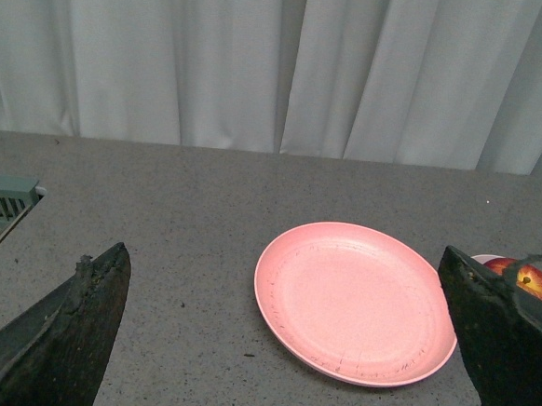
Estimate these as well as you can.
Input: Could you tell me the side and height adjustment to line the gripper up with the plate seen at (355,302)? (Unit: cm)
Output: Right: 11.6 cm, then down: 26.1 cm
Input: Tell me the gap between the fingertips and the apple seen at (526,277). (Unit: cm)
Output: 40.8 cm
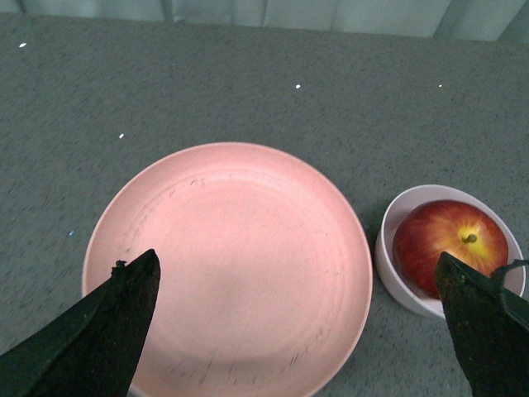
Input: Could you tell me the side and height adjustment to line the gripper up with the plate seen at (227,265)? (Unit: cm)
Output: Left: 4.0 cm, then down: 11.6 cm
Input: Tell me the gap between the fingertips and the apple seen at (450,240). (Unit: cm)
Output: 18.1 cm
